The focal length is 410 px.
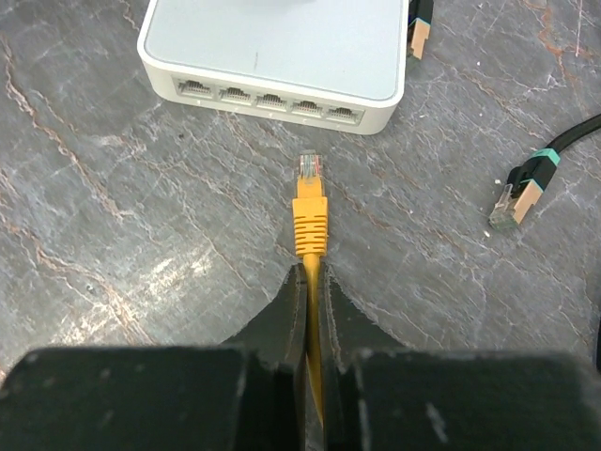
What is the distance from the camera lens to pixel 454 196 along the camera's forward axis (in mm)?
172

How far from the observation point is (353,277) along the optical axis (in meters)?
0.157

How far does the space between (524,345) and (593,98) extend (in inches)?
5.22

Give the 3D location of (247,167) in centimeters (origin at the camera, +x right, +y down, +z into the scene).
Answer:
(-2.1, -2.4, 16.7)

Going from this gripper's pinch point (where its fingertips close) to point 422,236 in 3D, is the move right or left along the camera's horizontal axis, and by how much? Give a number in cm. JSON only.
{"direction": "right", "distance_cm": 4.5}

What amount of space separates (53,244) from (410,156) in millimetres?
146

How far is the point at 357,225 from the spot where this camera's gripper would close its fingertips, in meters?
0.029

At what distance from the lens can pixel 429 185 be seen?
0.566ft

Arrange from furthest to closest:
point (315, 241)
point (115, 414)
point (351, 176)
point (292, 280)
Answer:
point (351, 176), point (315, 241), point (292, 280), point (115, 414)

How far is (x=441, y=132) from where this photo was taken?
18.1cm

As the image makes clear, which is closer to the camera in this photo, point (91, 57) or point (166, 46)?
point (166, 46)

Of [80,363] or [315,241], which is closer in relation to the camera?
[80,363]

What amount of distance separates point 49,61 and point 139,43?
0.049 metres

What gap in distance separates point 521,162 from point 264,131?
0.117 meters

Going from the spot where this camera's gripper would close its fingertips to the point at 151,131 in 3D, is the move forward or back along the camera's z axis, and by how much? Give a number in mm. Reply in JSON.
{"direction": "forward", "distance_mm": 18}

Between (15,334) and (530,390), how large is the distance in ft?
0.527

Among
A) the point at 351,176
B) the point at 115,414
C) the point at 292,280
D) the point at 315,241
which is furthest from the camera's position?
the point at 351,176

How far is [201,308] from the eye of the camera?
149mm

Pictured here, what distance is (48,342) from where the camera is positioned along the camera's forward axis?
141 millimetres

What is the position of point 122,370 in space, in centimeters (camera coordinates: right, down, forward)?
(-1.5, 1.2, 3.4)

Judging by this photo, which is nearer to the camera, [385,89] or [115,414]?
[115,414]

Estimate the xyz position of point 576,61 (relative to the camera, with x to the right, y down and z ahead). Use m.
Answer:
(0.143, -0.085, 0.202)

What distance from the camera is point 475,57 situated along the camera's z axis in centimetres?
19.6

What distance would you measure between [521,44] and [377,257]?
14.0 cm

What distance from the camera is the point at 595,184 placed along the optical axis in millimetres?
181

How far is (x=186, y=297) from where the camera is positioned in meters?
0.150

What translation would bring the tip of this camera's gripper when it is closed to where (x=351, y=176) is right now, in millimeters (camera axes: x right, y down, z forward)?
(16, -38, 21)
